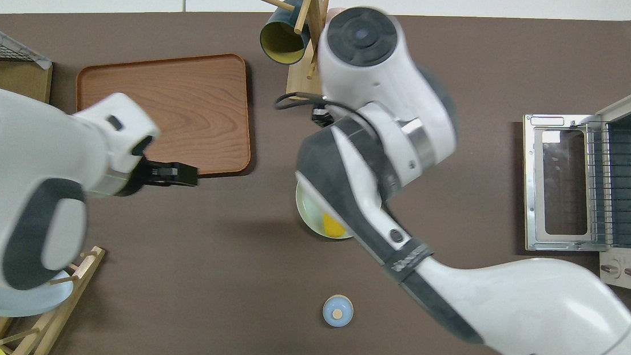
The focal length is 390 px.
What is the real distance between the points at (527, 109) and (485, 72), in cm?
12.4
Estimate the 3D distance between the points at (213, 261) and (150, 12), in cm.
57.8
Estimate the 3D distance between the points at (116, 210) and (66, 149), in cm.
49.7
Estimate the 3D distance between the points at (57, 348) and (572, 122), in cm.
118.0
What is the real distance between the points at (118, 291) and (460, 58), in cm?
89.7
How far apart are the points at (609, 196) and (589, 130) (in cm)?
14.4
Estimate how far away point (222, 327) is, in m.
0.826
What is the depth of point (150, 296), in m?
0.822
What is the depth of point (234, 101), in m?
0.858
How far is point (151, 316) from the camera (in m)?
0.818
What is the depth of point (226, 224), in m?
0.846
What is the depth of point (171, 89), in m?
0.868
